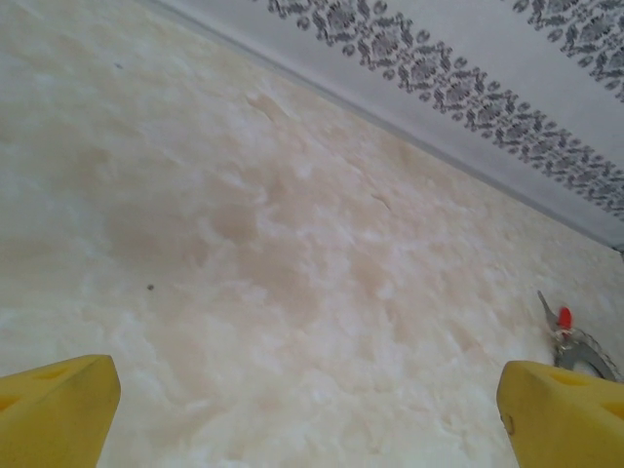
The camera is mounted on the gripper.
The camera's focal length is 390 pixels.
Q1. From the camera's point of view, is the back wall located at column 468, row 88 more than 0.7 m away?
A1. no

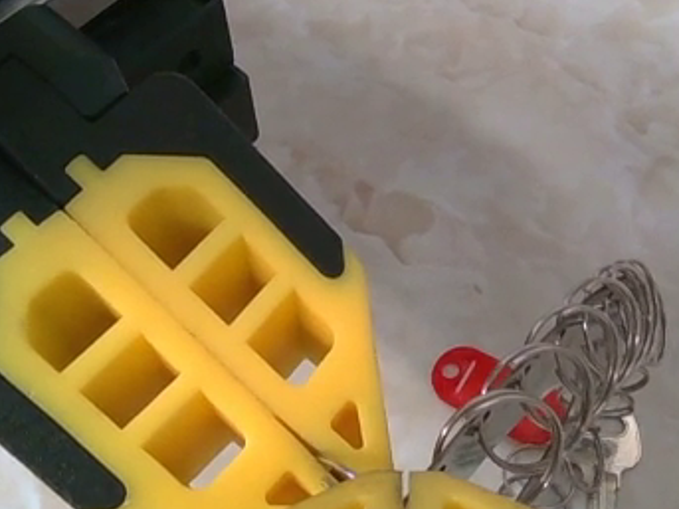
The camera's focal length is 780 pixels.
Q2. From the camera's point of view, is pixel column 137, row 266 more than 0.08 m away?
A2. yes

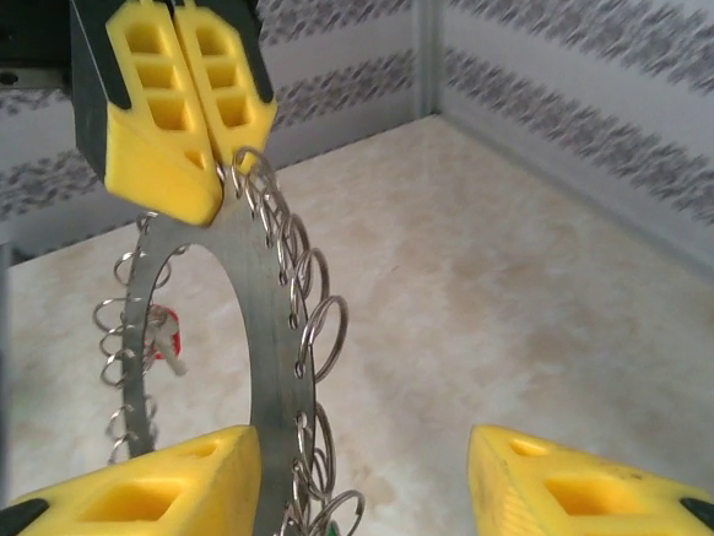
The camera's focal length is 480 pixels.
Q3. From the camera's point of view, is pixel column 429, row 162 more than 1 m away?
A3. no

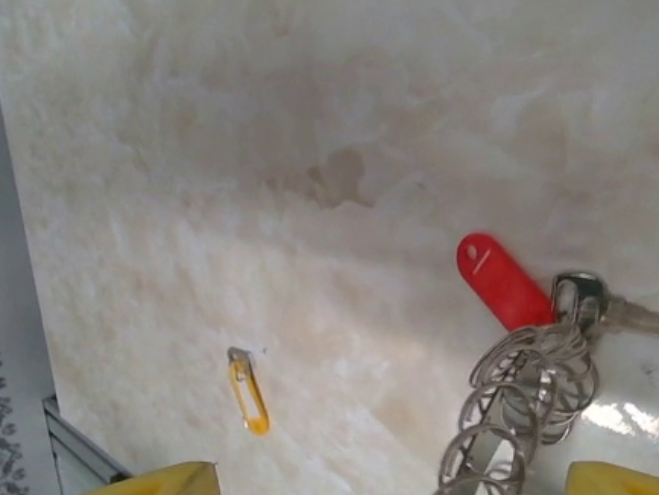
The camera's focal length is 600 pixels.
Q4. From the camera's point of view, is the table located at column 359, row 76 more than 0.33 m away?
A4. no

